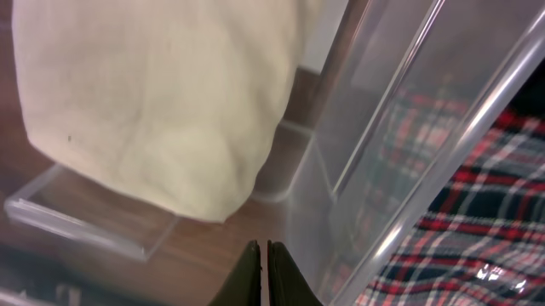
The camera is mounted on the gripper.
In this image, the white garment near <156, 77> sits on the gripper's left.
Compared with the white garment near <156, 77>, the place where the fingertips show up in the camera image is lower.
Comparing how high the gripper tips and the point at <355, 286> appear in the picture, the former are higher.
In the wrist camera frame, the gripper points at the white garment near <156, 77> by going up.
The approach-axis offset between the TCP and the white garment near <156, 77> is 8.5 centimetres.
